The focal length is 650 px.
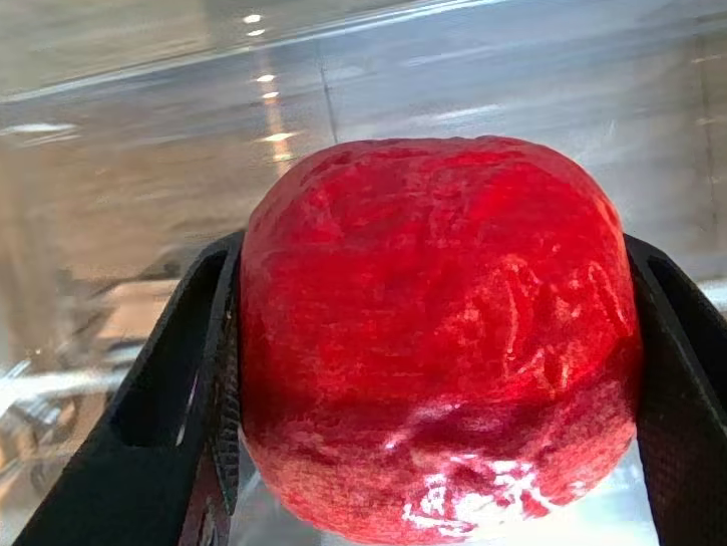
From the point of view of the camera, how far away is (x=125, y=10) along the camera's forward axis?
326 mm

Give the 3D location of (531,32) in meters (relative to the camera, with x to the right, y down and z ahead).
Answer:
(0.082, -0.118, 0.314)

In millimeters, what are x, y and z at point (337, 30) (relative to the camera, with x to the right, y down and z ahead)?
(-13, -120, 321)

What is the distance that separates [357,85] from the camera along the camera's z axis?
1.069ft

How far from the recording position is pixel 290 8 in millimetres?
320

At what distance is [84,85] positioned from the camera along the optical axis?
33.9 cm

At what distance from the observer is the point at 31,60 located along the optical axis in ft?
1.105

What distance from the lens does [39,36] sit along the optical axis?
0.333 meters

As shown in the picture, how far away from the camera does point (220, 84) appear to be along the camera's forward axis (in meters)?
0.331

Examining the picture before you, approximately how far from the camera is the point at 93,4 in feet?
1.070

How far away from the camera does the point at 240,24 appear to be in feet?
1.062
